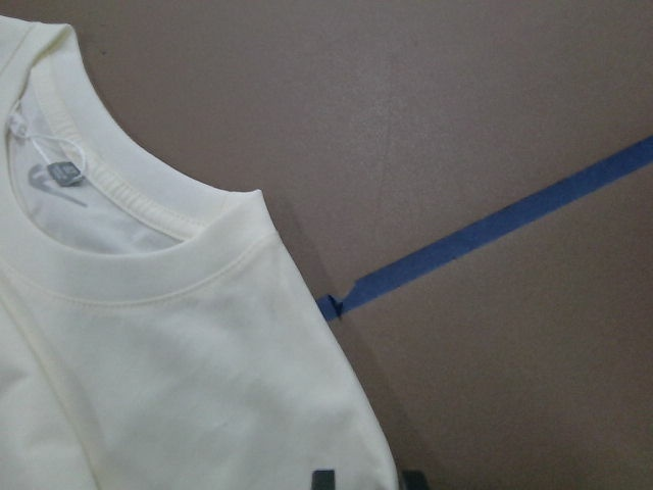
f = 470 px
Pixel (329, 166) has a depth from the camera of 20.9 cm.
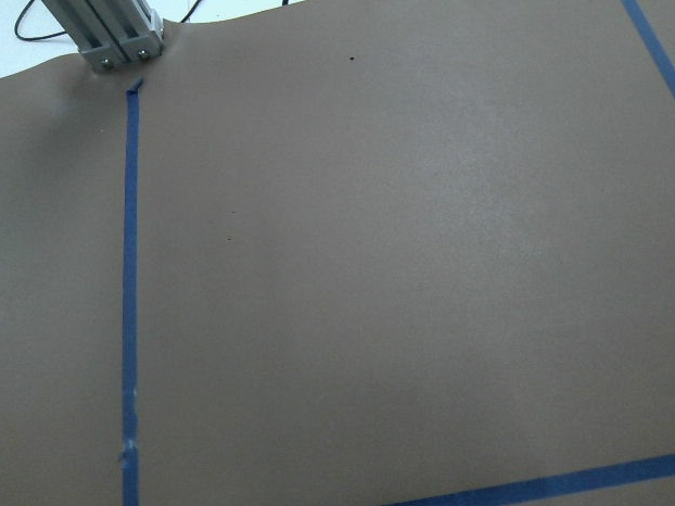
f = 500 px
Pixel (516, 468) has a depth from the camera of 26.7 cm.
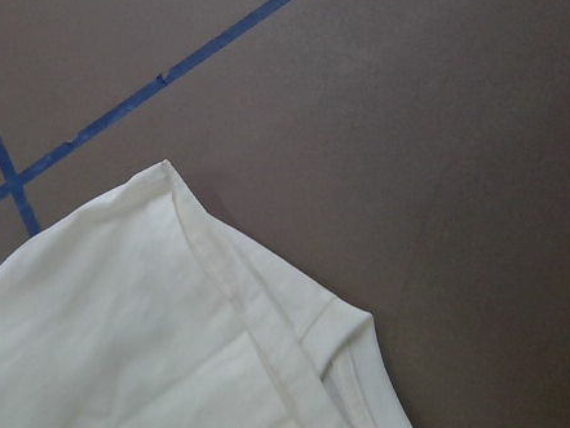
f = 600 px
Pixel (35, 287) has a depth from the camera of 37.7 cm.
